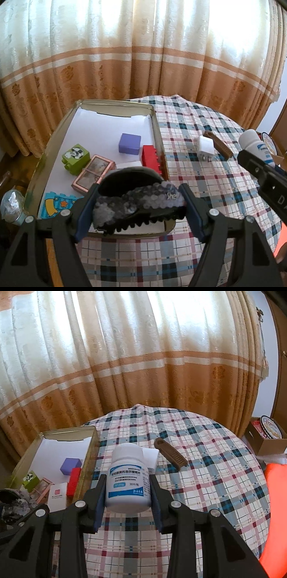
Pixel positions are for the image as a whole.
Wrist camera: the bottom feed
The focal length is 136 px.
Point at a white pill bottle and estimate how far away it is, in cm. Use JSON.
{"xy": [128, 478], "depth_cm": 9.3}
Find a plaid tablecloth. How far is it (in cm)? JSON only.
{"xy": [213, 468], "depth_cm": 22.6}
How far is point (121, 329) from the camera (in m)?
0.397
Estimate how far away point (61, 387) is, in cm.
55.1
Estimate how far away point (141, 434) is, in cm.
35.8
